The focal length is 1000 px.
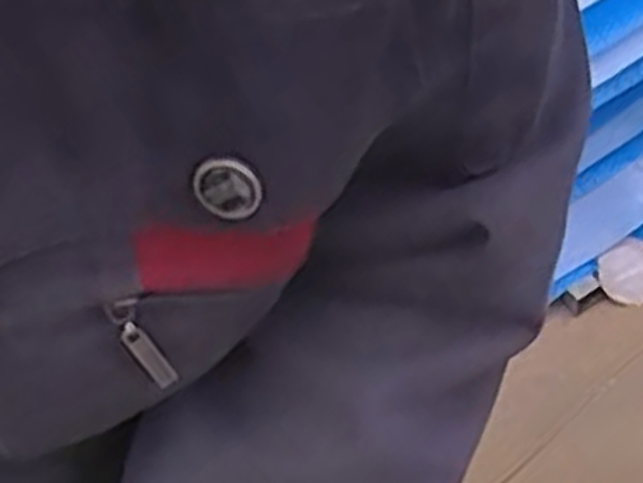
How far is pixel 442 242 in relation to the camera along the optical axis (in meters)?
0.34

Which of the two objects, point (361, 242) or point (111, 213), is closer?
point (111, 213)

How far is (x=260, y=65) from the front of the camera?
228mm

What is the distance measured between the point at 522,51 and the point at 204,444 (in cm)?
17.4

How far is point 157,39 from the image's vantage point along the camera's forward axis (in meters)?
0.23

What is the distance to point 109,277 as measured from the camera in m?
0.27

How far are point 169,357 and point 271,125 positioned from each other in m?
0.08

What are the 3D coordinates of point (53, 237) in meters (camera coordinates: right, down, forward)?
(-0.058, 0.000, 0.254)

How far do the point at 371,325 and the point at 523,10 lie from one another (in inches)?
4.66

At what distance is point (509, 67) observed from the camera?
0.32m

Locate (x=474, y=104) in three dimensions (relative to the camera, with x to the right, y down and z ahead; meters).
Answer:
(0.049, -0.044, 0.324)

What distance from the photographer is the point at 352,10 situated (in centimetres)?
23.1

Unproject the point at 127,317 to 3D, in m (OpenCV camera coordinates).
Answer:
(-0.047, 0.020, 0.273)

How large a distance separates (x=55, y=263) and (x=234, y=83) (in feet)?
0.21

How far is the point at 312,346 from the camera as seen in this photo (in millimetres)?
361

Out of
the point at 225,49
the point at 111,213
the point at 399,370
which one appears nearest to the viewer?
the point at 225,49

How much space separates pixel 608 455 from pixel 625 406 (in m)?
0.09

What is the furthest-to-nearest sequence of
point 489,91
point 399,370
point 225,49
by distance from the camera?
point 399,370, point 489,91, point 225,49

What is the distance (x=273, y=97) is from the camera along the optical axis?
0.23m

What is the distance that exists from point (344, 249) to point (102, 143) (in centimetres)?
12.4

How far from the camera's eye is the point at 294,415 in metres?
0.36

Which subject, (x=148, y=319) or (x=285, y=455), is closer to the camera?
(x=148, y=319)
